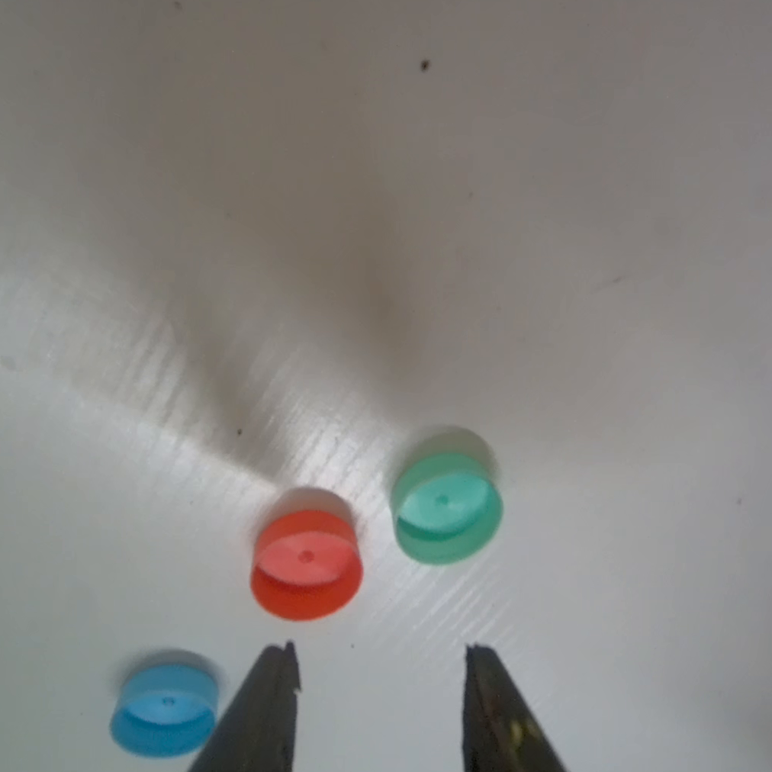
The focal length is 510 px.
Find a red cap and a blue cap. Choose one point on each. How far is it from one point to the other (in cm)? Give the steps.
Red cap: pixel (308, 562), depth ≈ 12.4 cm
Blue cap: pixel (171, 696), depth ≈ 13.4 cm
Difference in the image plane ≈ 5.2 cm
Depth difference = 13.4 − 12.4 = 1.0 cm
Distance = √(difference in the image plane² + depth difference²) = √(5.2² + 1.0²) = 5.3 cm
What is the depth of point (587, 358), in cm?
11.8
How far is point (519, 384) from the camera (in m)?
0.118
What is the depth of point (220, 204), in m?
0.090
